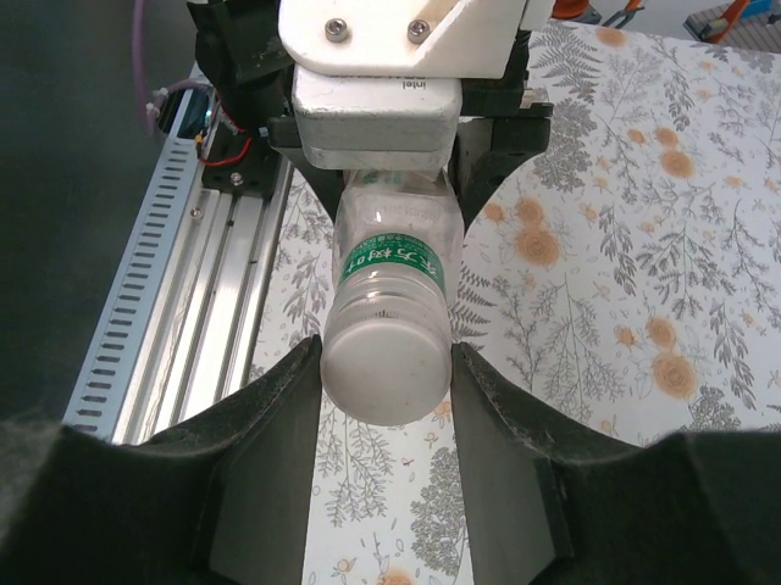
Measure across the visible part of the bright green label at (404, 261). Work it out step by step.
True span ≈ 3.5 cm
Edges: (348, 255), (442, 266)
Apparent span = √((442 − 348)² + (266 − 255)²) = 95 px
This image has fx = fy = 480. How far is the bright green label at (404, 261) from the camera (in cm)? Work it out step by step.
Depth = focal length × true span ÷ apparent span = 480 × 3.5 ÷ 95 = 17.7 cm
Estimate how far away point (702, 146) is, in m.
0.570
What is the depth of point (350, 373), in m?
0.140
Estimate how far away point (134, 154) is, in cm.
48.3
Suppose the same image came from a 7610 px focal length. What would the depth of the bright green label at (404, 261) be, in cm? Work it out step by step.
Depth = focal length × true span ÷ apparent span = 7610 × 3.5 ÷ 95 = 280.4 cm
